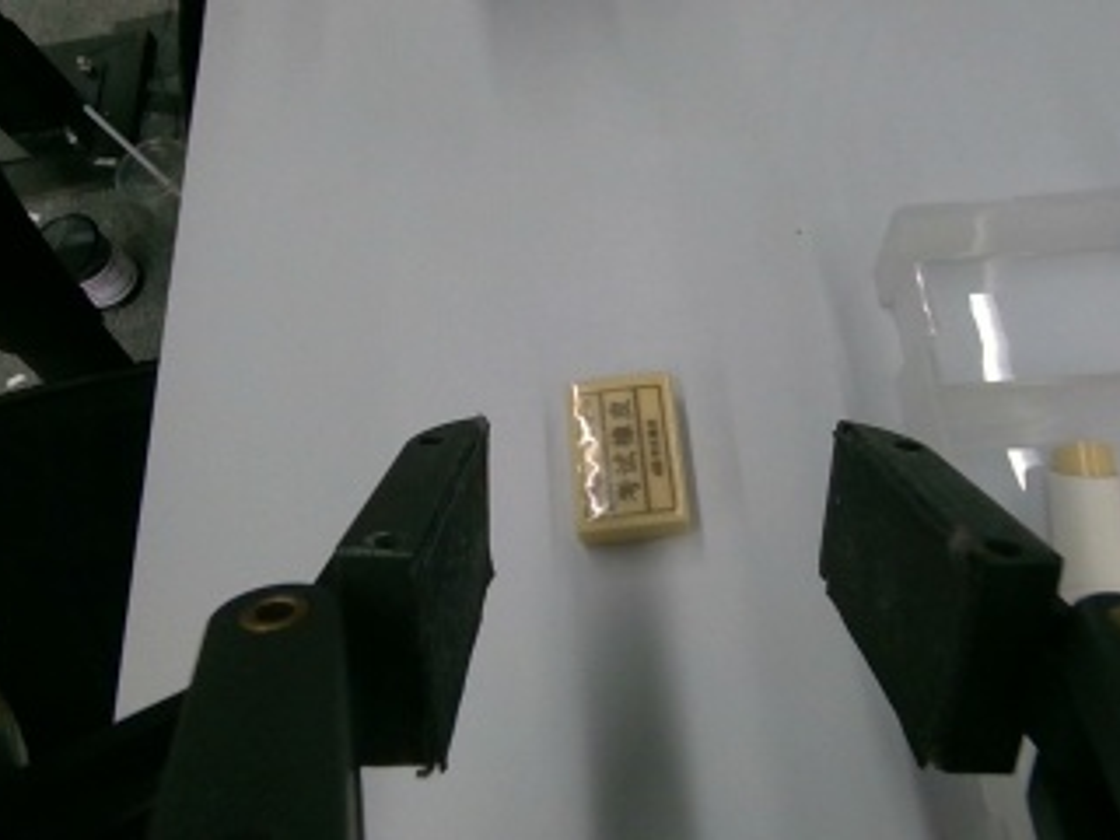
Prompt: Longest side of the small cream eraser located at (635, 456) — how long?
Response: 3.4 centimetres.

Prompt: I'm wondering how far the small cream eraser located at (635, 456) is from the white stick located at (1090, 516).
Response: 8.6 centimetres.

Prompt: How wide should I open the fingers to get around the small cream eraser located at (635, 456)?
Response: 2.2 centimetres.

